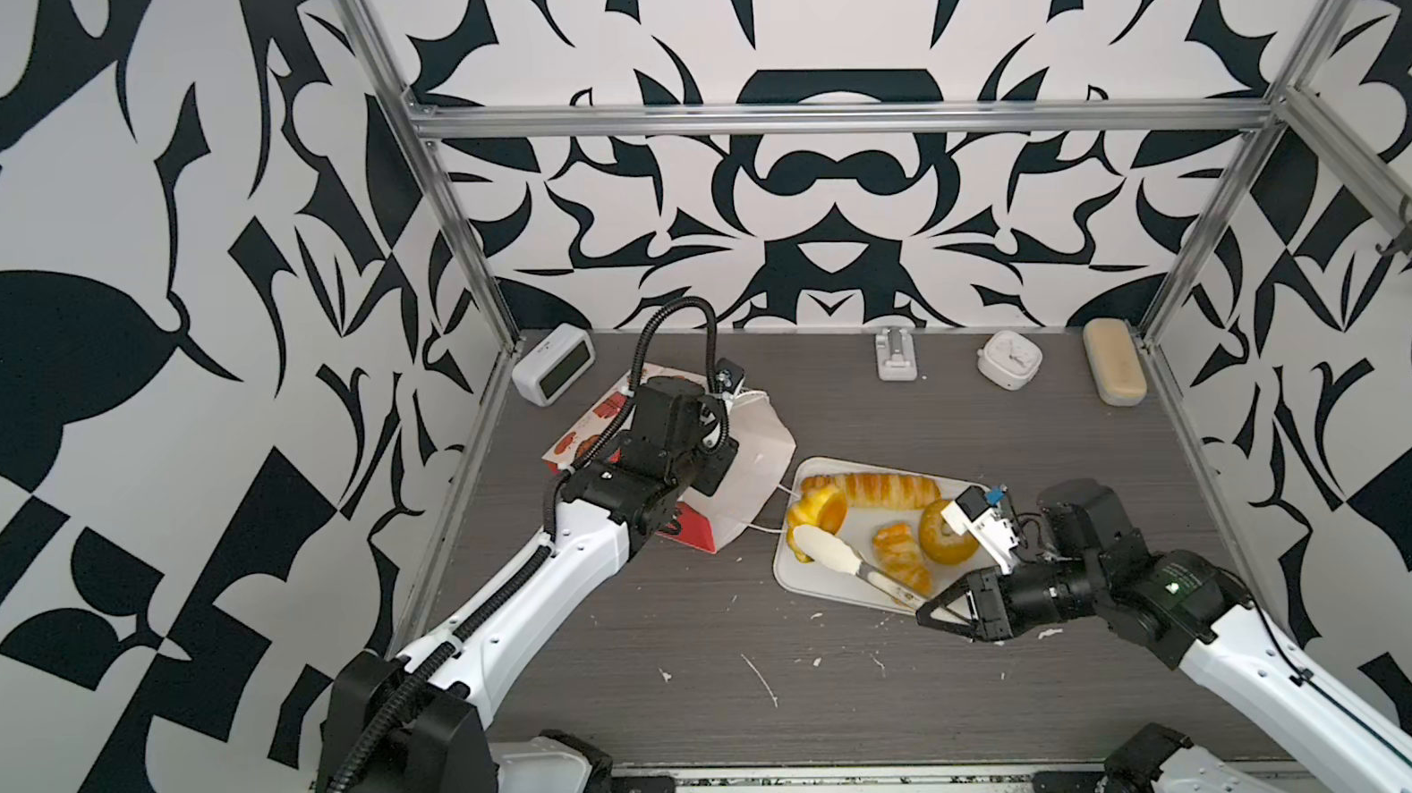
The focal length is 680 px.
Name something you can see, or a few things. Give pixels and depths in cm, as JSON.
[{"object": "white digital clock", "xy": [550, 371], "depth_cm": 108.9}, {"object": "small white alarm clock", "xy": [1008, 358], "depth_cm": 115.0}, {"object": "beige glasses case", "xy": [1118, 373], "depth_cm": 112.5}]
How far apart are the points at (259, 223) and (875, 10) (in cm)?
74.5
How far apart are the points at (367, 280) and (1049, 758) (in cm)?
103.3
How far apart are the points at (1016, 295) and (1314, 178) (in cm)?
45.3
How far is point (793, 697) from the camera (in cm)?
83.4
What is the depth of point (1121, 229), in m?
1.123
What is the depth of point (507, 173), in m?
1.046
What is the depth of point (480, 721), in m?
0.439
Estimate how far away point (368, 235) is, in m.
0.892
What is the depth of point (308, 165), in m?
0.783
